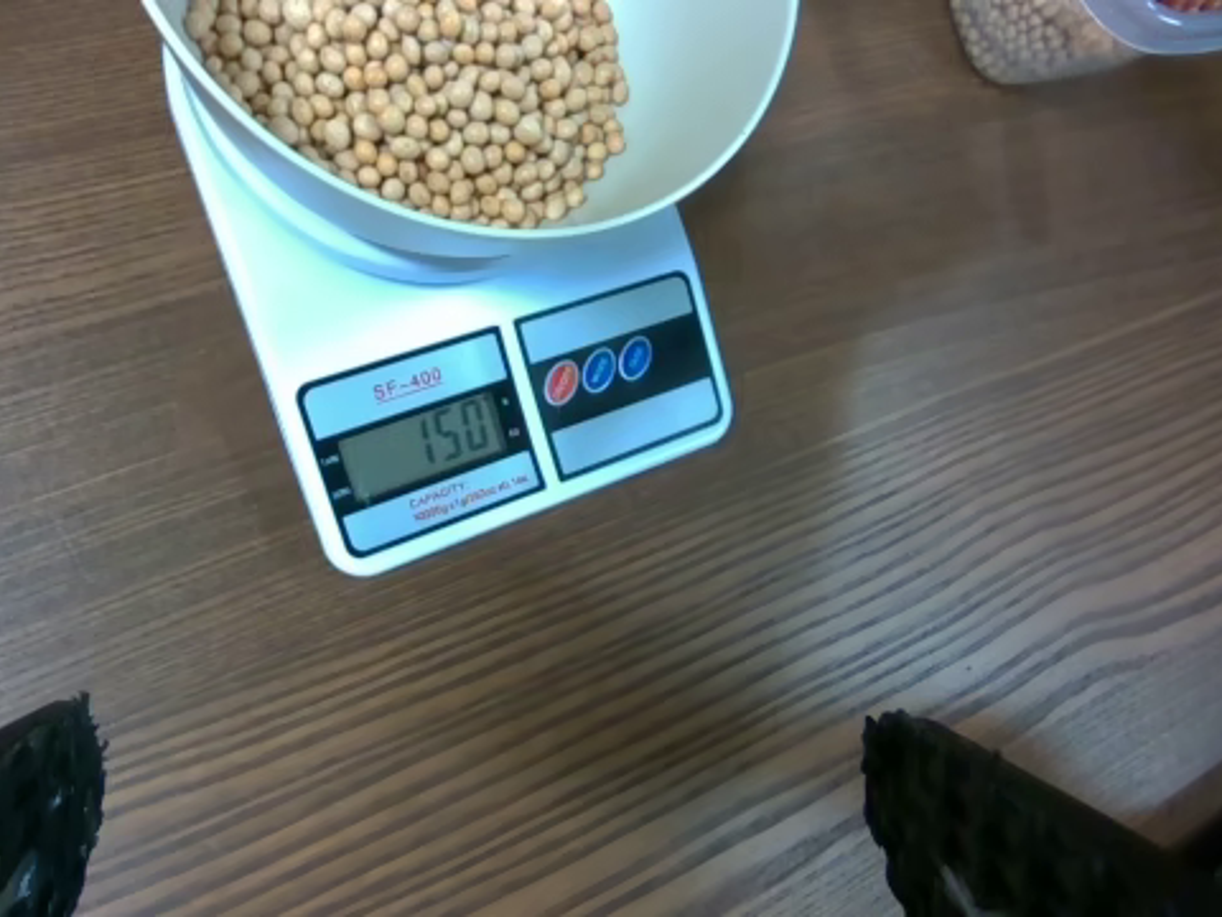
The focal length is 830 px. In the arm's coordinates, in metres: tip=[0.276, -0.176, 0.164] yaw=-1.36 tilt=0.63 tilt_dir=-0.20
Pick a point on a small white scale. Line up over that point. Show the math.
Small white scale: pixel (487, 390)
Where the gripper would land: (347, 624)
Gap right in the image ~ 0.039 m
Gap up in the image ~ 0.074 m
Image right, in the arm's axes = (cos(yaw), sin(yaw)) = (cos(-1.36), sin(-1.36)) = (0.209, -0.978)
Image up, in the arm's axes = (-sin(yaw), cos(yaw)) = (0.978, 0.209)
Move = gap right * image right + gap up * image up = 0.039 * (0.209, -0.978) + 0.074 * (0.978, 0.209) = (0.081, -0.023) m
Target = tip + move = (0.276, -0.176) + (0.081, -0.023) = (0.357, -0.199) m
Distance to move = sqrt(0.081**2 + (-0.023)**2) = 0.084 m
Lined up before the move (within 0.02 m)? 0.084 >= 0.02, so no
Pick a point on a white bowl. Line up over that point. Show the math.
White bowl: pixel (709, 47)
Where the gripper would land: (347, 624)
Gap right in the image ~ 0.086 m
Gap up in the image ~ 0.165 m
Image right, in the arm's axes = (cos(yaw), sin(yaw)) = (cos(-1.36), sin(-1.36)) = (0.209, -0.978)
Image up, in the arm's axes = (-sin(yaw), cos(yaw)) = (0.978, 0.209)
Move = gap right * image right + gap up * image up = 0.086 * (0.209, -0.978) + 0.165 * (0.978, 0.209) = (0.179, -0.050) m
Target = tip + move = (0.276, -0.176) + (0.179, -0.050) = (0.455, -0.226) m
Distance to move = sqrt(0.179**2 + (-0.050)**2) = 0.186 m
Lined up before the move (within 0.02 m)? 0.186 >= 0.02, so no
